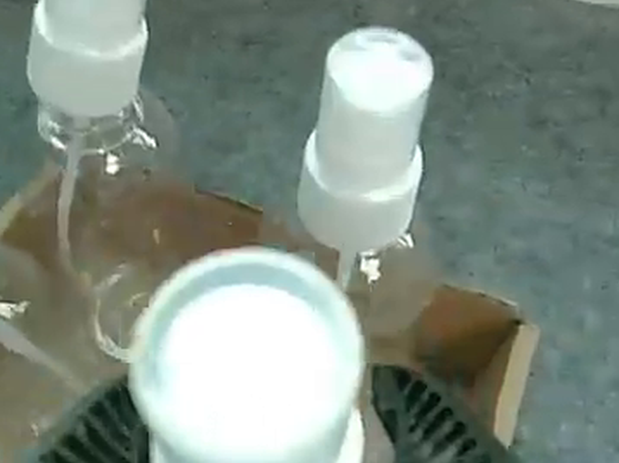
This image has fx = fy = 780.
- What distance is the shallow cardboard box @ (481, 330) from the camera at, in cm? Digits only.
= 22.4
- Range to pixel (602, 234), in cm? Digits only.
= 28.0
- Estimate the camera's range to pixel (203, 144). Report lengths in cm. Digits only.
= 29.7
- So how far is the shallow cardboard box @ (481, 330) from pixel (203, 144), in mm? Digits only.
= 132
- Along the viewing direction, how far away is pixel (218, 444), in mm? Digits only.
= 86
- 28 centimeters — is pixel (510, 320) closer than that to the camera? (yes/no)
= Yes.
